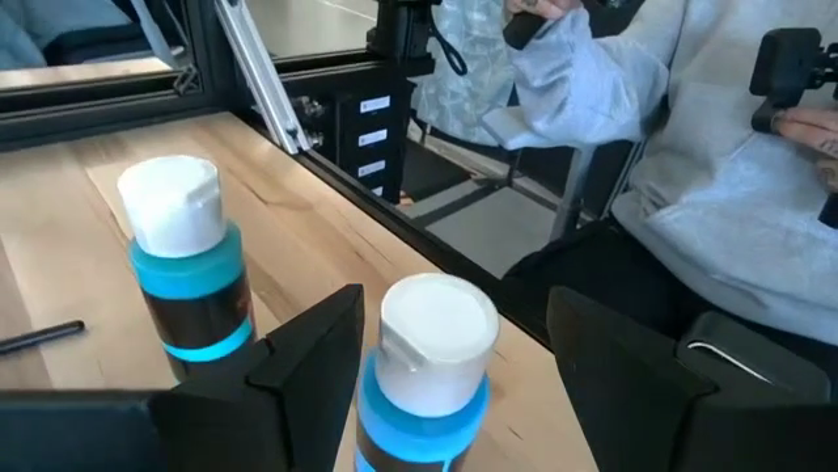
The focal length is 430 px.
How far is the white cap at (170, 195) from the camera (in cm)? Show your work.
True size ≈ 3.2 cm
Edges: (164, 156), (180, 257)
Apparent size = √((180 − 164)² + (257 − 156)²) = 102 px
Depth = focal length × true size / apparent size = 430 × 3.2 / 102 = 13.5 cm
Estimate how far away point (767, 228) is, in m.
0.440
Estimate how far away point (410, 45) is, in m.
0.529
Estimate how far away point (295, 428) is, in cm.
6.3
